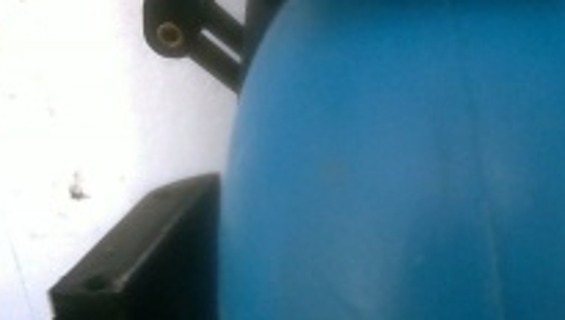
Report the depth value at the blue bulb at 475,235. 58 millimetres.
Depth reading at the point at 276,197? 67 millimetres.
Relative to the camera, is the point at 53,111 nearer than the point at 538,310? True or false? False.
Could you estimate how far the point at 128,177 is from the camera? 296 millimetres.
Estimate how far from the lens the point at 15,48 is. 289 millimetres.
From the camera, how far is the point at 401,40? 67 millimetres.
